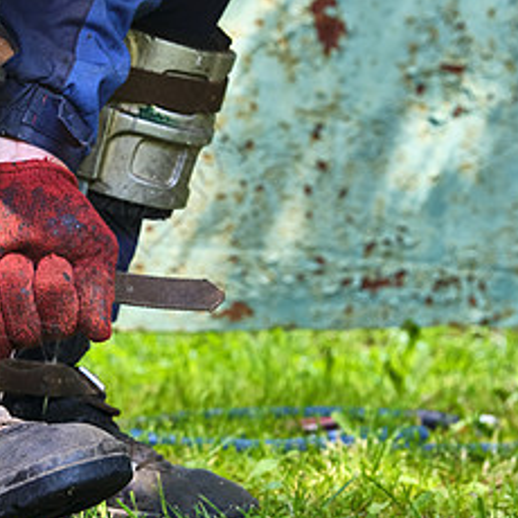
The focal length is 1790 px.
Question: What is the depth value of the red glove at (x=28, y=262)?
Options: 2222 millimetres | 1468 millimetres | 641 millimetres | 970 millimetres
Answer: 1468 millimetres

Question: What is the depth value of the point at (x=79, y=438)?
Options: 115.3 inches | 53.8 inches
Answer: 53.8 inches

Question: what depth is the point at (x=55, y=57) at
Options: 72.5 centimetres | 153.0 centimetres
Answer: 153.0 centimetres

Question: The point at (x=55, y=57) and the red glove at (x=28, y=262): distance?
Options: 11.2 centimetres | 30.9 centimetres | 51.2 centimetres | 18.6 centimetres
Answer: 18.6 centimetres

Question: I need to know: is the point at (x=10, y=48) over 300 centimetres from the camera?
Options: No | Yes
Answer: No

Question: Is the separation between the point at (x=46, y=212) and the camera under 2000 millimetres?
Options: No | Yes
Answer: Yes

